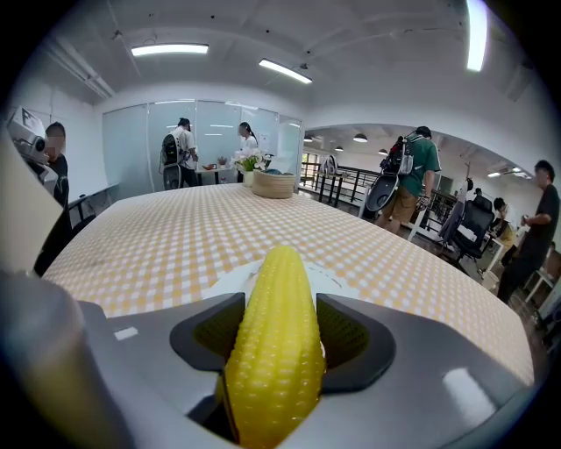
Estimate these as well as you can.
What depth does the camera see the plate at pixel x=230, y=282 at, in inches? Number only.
4.9
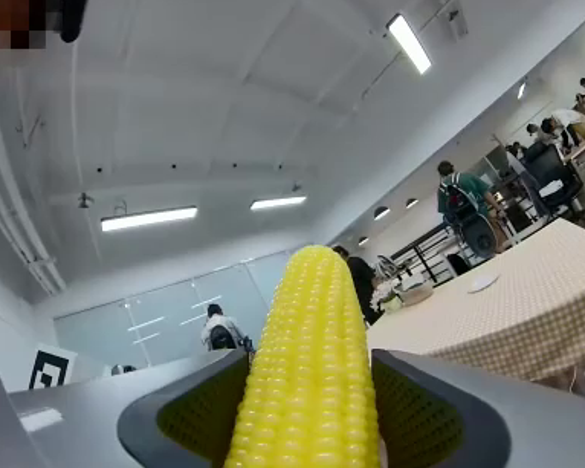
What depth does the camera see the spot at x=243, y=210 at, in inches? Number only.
197.3
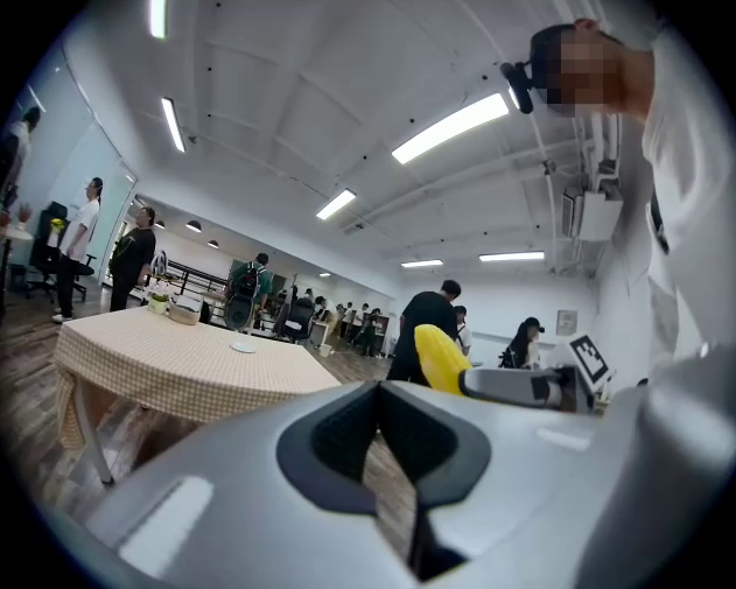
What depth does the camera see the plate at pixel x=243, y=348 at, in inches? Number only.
33.5
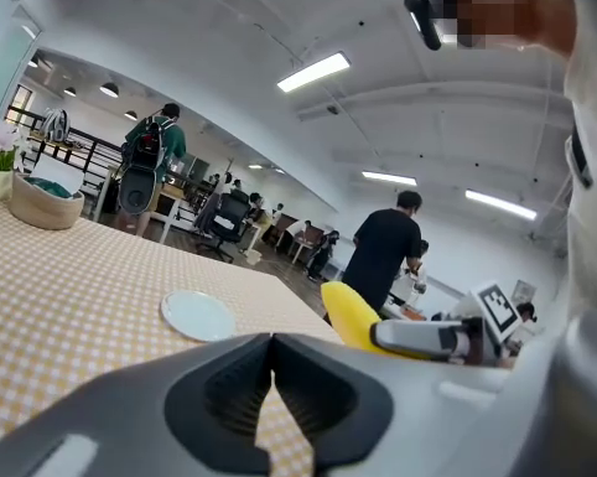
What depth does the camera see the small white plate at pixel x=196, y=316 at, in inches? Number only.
12.1
